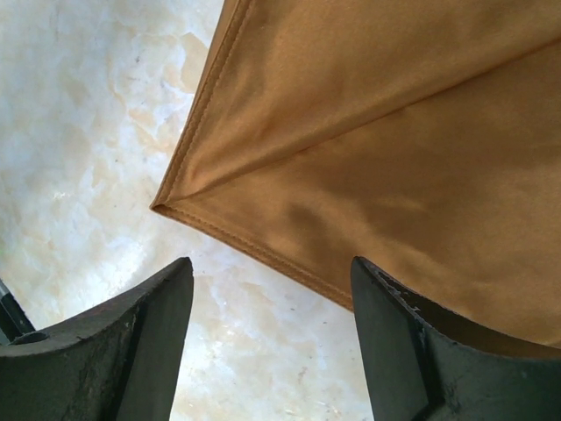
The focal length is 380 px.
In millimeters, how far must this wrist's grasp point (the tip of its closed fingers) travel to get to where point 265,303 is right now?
65

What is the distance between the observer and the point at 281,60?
0.575ft

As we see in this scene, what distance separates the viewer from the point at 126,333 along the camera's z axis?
0.269 ft

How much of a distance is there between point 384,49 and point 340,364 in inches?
5.97

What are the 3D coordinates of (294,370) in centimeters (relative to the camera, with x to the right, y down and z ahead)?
(0.7, 8.7, 20.6)

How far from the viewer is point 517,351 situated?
0.206 ft

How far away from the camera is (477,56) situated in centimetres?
14.6

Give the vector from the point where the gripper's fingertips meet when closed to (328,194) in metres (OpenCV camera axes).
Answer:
(0.026, -0.029, 0.031)

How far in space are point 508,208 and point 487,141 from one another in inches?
1.11

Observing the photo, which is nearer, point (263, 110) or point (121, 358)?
point (121, 358)

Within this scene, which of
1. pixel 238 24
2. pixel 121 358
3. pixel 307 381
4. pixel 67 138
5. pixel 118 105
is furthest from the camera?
pixel 67 138

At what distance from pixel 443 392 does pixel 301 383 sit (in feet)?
0.501

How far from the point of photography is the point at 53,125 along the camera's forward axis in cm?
25.2

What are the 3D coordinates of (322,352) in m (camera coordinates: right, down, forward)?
(0.022, 0.074, 0.197)

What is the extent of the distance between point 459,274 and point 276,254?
0.285 feet

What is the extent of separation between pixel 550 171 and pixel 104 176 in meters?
0.236

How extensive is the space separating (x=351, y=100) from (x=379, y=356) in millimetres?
108

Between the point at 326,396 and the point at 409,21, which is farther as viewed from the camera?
the point at 326,396

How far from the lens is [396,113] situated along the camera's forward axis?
16.3 cm

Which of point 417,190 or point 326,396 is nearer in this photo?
point 417,190

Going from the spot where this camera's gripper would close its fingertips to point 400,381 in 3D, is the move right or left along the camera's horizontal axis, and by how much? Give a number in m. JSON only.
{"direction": "right", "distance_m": 0.032}

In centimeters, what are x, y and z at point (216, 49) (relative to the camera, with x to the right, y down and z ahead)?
(-3.2, -8.0, 18.9)

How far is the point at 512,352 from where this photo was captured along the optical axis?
0.206ft

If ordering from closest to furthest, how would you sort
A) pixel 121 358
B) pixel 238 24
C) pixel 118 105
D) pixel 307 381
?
pixel 121 358, pixel 238 24, pixel 307 381, pixel 118 105

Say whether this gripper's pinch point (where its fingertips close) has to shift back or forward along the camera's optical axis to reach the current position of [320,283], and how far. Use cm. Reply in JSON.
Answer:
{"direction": "forward", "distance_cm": 4.1}

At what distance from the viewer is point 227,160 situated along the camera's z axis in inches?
7.73

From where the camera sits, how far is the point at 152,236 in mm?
232
